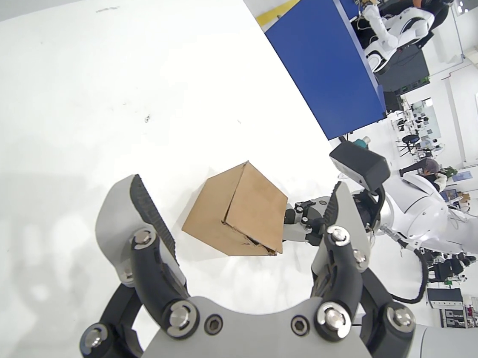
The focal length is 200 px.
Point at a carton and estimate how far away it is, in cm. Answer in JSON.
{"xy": [238, 217], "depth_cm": 20.0}
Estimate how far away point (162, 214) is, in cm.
22.6
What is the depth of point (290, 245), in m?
0.384
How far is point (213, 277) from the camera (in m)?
0.254
